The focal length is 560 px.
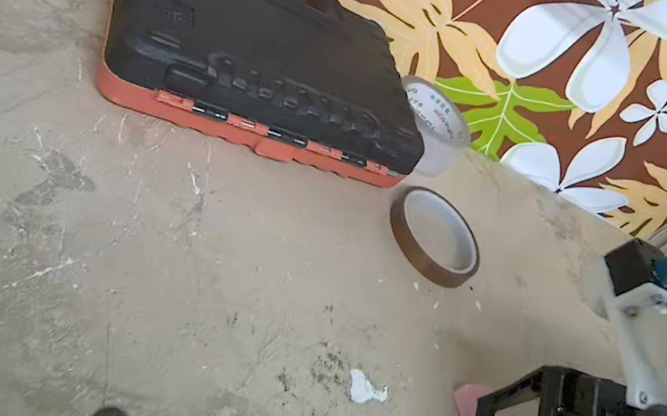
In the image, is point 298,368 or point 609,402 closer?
point 609,402

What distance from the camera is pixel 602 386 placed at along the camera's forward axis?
0.989 feet

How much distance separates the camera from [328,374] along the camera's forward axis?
0.376 meters

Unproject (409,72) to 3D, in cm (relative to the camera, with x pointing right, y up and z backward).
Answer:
(9.2, 15.1, -64.5)

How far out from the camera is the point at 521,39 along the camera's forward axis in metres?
0.619

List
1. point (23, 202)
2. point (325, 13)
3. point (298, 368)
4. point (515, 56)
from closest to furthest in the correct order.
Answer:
point (23, 202)
point (298, 368)
point (325, 13)
point (515, 56)

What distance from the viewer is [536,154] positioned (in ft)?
2.443

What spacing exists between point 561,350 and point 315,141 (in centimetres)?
30.5

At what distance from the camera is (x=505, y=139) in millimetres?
721

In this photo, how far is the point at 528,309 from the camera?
0.547m

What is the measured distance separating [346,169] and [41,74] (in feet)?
0.758

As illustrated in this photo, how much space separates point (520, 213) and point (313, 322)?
359 millimetres

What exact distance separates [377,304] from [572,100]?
41.4 centimetres

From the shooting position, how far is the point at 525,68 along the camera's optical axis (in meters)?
0.646

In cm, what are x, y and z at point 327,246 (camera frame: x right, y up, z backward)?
(-0.2, -2.5, -44.1)

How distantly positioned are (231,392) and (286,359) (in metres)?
0.043

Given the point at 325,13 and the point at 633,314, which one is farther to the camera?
the point at 325,13

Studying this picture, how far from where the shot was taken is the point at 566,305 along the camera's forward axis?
595 mm

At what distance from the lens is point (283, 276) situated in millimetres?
399

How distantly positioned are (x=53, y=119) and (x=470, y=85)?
45.9 centimetres

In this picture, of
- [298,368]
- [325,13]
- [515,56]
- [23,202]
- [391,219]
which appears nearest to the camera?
[23,202]

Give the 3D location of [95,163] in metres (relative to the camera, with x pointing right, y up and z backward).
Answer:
(-0.146, 0.029, -0.366)

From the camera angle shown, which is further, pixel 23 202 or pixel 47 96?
pixel 47 96
